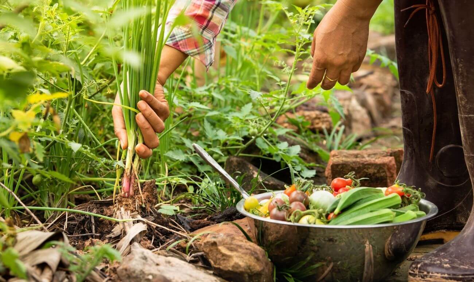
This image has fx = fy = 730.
length of the metal bowl rim - 274 mm
dist the spoon at 219,169 to the metal bowl rim at 270,220 - 185 mm
nearest pick (the spoon, the metal bowl rim) - the metal bowl rim
